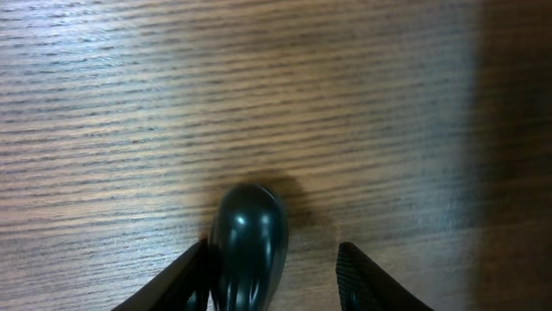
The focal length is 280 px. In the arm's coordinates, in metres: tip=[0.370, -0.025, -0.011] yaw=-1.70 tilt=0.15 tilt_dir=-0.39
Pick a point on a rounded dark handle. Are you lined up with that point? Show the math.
Rounded dark handle: at (248, 238)
Going straight down, the gripper lands at: (273, 255)
Gap right in the image ~ -0.008 m
Gap up in the image ~ 0.015 m
Image right, in the arm's axes = (cos(yaw), sin(yaw)) = (cos(-1.70), sin(-1.70)) = (-0.129, -0.992)
Image up, in the arm's axes = (-sin(yaw), cos(yaw)) = (0.992, -0.129)
Move = gap right * image right + gap up * image up = -0.008 * (-0.129, -0.992) + 0.015 * (0.992, -0.129) = (0.016, 0.006) m
New position = tip + move = (0.370, -0.025) + (0.016, 0.006) = (0.386, -0.019) m
Distance to move = sqrt(0.016**2 + 0.006**2) = 0.017 m
Lined up (within 0.02 m)? 0.017 < 0.02, so yes
